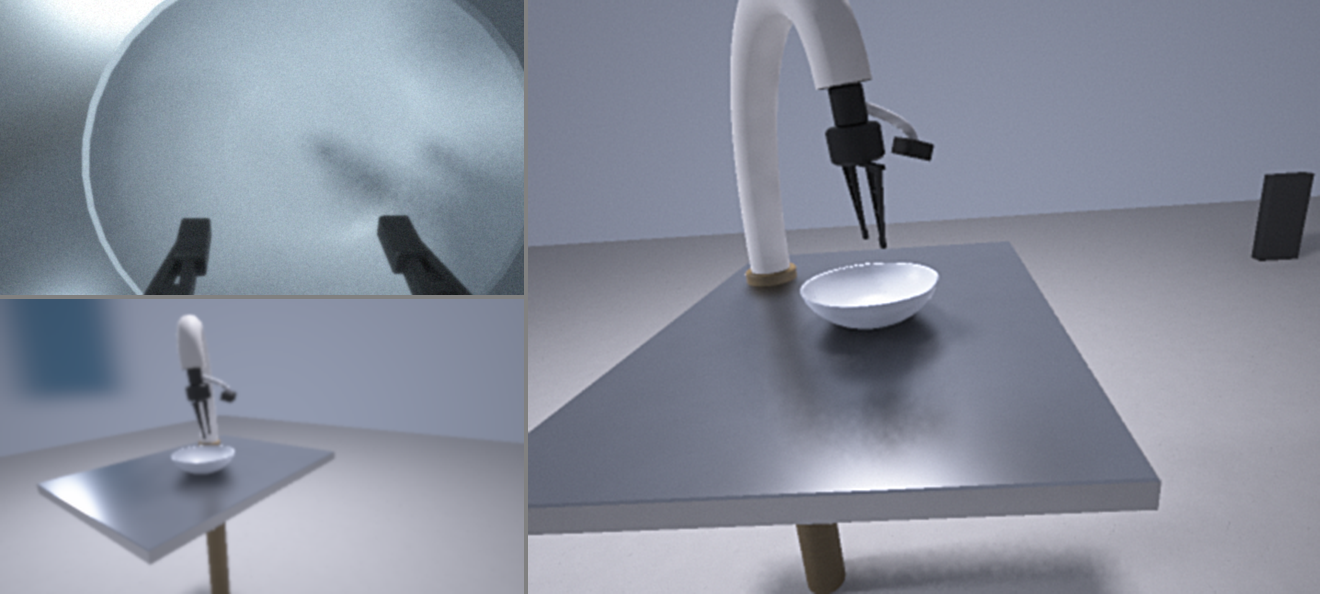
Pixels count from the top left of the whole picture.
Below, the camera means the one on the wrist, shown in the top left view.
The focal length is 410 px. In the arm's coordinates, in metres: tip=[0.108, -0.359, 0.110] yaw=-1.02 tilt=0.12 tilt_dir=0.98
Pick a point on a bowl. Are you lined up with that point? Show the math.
Bowl: pixel (312, 138)
Spot straight below the gripper: (286, 119)
Gap right in the image ≈ 0.014 m
Gap up in the image ≈ -0.010 m
Image right, in the arm's axes = (cos(yaw), sin(yaw)) = (cos(-1.02), sin(-1.02)) = (0.523, -0.852)
Image up, in the arm's axes = (-sin(yaw), cos(yaw)) = (0.852, 0.523)
Move = gap right × image right + gap up × image up = 0.014 × (0.523, -0.852) + (-0.010) × (0.852, 0.523) = (-0.001, -0.017) m
Target = tip + move = (0.108, -0.359) + (-0.001, -0.017) = (0.107, -0.376) m
Length of the move = √((-0.001)² + (-0.017)²) = 0.017 m
Lined up (within 0.02 m)? 0.017 < 0.02, so yes
